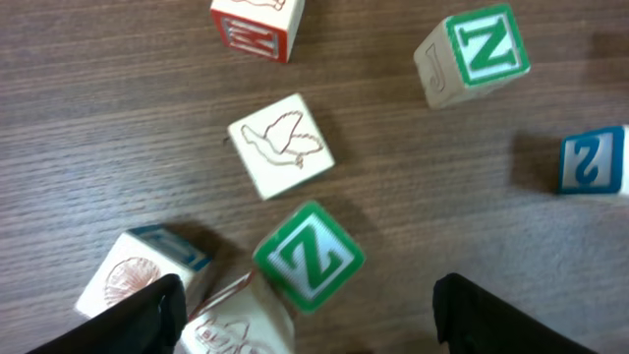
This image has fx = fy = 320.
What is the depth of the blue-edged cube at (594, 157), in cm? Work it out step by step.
Physical size ~ 2.8 cm
Endpoints: (594, 131), (594, 194)
Size in the image = 194 - 131 = 63 px
Distance from the camera = focal length * physical size / size in the image = 320 * 2.8 / 63 = 14.2 cm
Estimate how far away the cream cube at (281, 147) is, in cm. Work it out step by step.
Physical size ~ 3.0 cm
Endpoints: (262, 109), (299, 182)
Size in the image = sqrt((299 - 262)**2 + (182 - 109)**2) = 82 px
Distance from the camera = focal length * physical size / size in the image = 320 * 3.0 / 82 = 11.7 cm
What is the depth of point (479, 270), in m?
0.151
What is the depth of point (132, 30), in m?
0.144
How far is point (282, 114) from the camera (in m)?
0.116
